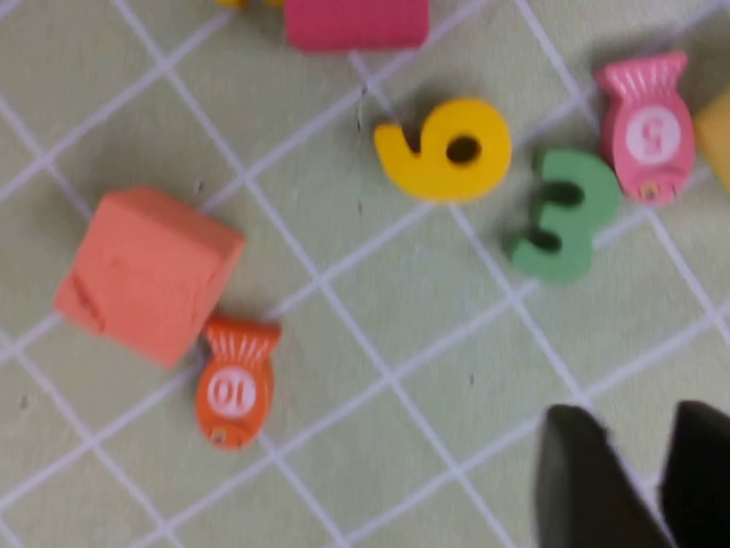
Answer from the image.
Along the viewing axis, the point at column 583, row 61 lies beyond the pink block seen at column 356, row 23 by 34 millimetres.
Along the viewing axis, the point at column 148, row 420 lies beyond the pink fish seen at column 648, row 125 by 33 millimetres.
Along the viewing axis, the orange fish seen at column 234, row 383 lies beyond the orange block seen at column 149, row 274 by 32 millimetres.
